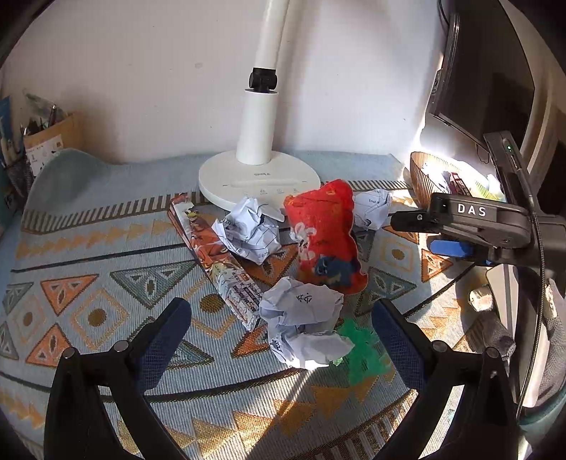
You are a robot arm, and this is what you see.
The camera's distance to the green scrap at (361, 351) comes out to 120 mm.
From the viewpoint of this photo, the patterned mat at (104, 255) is 154 mm away.
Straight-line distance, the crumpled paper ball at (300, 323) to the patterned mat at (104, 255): 185 mm.
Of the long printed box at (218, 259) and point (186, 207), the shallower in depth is the long printed box at (218, 259).
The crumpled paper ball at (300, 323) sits 105 mm from the camera.
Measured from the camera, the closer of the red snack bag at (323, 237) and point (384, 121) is the red snack bag at (323, 237).
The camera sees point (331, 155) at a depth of 386 mm.
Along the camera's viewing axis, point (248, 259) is 184 mm out.
